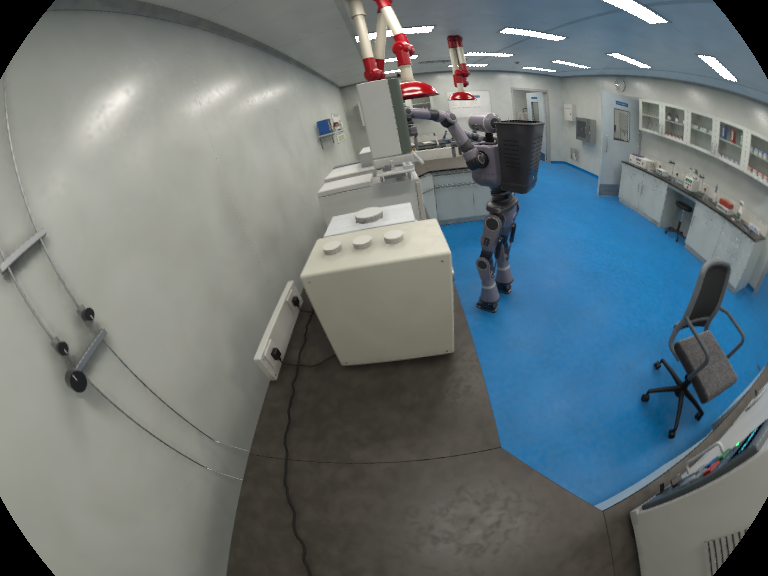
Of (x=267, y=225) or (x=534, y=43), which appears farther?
(x=534, y=43)

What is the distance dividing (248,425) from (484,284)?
1.838m

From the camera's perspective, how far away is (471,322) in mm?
2021

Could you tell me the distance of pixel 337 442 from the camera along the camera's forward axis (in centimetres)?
68.7

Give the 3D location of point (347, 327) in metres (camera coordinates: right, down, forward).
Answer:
(-0.110, 0.119, 0.785)

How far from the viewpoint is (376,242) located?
740mm

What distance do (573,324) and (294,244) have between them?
2.377 metres

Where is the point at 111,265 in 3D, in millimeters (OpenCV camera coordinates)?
(-873, -72, 517)

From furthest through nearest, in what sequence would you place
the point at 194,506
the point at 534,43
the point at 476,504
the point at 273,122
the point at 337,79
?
1. the point at 337,79
2. the point at 534,43
3. the point at 273,122
4. the point at 194,506
5. the point at 476,504

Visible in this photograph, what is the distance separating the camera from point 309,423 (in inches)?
29.56

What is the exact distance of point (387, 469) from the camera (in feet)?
1.963

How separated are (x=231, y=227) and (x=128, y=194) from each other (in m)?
0.667

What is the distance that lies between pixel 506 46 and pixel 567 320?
12.454ft

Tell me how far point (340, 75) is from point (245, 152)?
145.38 inches

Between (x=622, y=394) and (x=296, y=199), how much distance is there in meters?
3.006

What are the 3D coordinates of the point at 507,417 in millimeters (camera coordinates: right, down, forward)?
(745, 781, 1336)

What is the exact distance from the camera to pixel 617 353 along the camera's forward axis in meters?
1.393

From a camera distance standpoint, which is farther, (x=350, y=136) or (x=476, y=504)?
(x=350, y=136)

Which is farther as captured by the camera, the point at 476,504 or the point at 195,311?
the point at 195,311

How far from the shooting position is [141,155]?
0.608 metres

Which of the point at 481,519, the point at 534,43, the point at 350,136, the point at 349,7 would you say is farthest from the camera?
the point at 350,136

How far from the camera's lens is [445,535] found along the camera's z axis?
0.421 meters

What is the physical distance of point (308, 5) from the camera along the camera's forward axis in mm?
976
